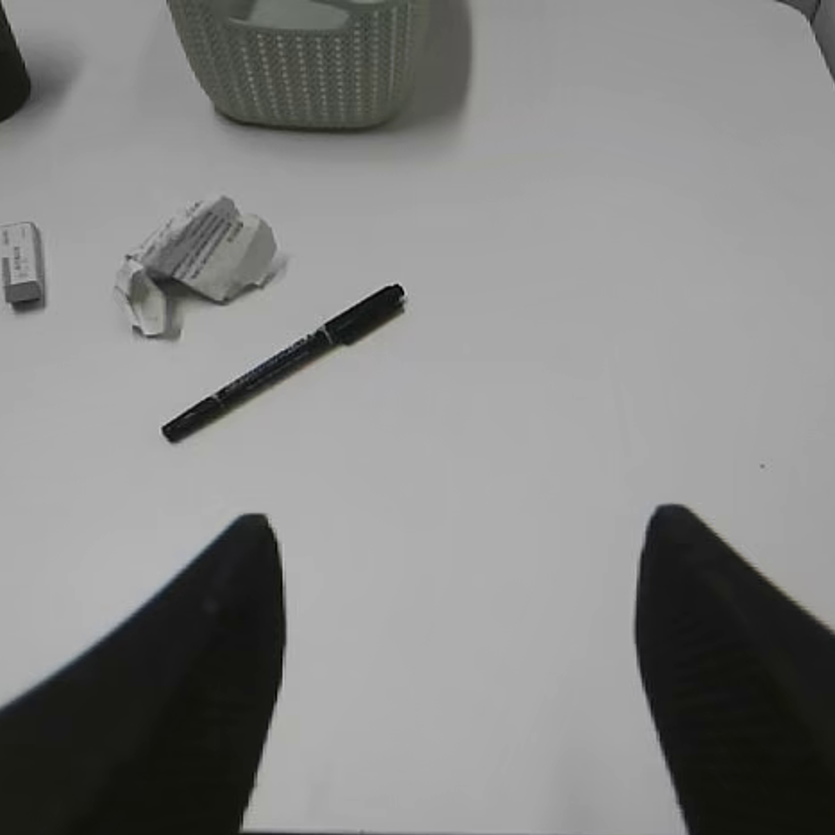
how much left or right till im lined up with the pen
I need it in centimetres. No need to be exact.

8 centimetres to the left

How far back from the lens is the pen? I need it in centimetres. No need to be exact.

approximately 42 centimetres

